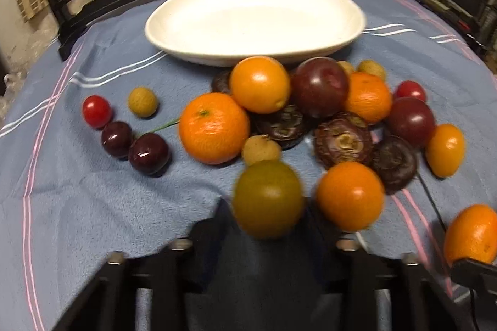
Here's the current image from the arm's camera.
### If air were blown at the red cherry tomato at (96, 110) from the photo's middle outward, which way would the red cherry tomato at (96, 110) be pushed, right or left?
left

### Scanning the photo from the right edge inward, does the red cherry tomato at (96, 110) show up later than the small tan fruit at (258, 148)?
yes

